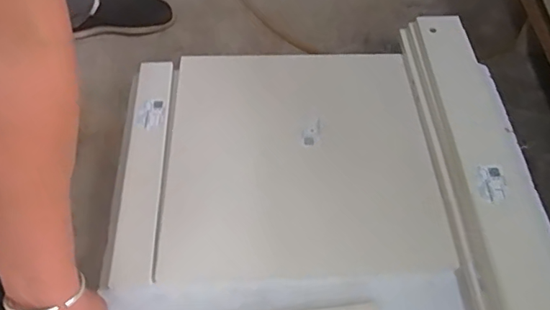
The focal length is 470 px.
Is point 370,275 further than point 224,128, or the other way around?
point 224,128

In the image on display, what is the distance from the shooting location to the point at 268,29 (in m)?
0.991

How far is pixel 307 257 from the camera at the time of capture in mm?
606

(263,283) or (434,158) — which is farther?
(434,158)

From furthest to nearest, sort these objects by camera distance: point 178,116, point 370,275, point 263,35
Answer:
point 263,35, point 178,116, point 370,275

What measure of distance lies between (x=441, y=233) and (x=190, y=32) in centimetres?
67.1

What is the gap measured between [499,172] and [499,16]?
1.834 feet

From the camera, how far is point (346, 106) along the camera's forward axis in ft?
2.416

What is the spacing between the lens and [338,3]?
3.431ft

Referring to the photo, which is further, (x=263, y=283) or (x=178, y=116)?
(x=178, y=116)

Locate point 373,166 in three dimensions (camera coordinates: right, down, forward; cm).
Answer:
(14.0, 1.6, 65.7)

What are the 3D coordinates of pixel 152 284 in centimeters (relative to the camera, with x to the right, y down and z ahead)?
(-15.0, 15.9, 57.7)

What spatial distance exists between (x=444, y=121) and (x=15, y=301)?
0.545 meters

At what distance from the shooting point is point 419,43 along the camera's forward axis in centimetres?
73.9

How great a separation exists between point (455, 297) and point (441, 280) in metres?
0.025

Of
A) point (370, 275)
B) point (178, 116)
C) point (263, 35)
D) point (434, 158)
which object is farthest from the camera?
point (263, 35)

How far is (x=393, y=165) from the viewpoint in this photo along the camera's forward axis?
65.4 cm

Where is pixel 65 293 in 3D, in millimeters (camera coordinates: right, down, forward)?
(-192, 127, 436)

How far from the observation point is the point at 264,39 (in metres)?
0.975

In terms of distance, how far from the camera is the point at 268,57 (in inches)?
30.45

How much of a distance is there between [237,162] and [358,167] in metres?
0.174

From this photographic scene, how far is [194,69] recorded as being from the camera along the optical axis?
29.80 inches

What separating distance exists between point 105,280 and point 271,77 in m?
0.390
